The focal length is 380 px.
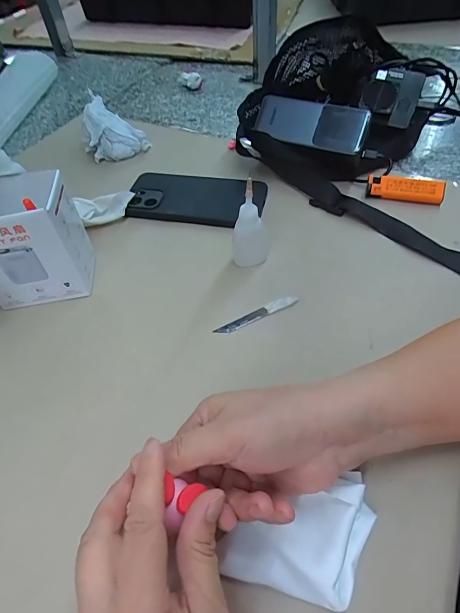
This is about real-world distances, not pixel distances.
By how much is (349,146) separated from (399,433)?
0.325 metres

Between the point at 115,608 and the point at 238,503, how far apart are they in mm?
75

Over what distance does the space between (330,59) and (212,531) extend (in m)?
0.535

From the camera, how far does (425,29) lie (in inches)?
31.19

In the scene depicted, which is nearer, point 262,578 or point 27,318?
point 262,578

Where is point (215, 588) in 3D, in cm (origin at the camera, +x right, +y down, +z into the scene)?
(-0.7, 12.8, 17.3)

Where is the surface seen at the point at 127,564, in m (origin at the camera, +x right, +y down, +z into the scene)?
(-0.043, 0.107, 0.159)

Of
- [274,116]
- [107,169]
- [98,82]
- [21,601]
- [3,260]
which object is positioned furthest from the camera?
[98,82]

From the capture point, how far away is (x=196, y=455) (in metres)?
0.203

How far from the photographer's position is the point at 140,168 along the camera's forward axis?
1.738 ft

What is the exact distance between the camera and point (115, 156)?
52.8 centimetres

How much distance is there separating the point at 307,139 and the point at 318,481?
369mm

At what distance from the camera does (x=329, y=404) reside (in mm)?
208

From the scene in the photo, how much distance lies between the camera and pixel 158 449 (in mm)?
193

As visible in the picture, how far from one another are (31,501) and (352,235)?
0.362 meters

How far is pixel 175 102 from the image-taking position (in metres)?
0.651

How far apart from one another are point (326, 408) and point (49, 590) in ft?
0.643

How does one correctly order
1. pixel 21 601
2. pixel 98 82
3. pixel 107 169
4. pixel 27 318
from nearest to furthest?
pixel 21 601 < pixel 27 318 < pixel 107 169 < pixel 98 82

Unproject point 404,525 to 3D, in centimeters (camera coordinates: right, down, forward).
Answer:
(10.9, 13.6, 23.8)

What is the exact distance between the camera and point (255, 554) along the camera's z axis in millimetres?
221

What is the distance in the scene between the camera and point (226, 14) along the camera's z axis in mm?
860

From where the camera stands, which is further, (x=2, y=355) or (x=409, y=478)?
(x=2, y=355)

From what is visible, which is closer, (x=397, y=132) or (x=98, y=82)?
(x=397, y=132)
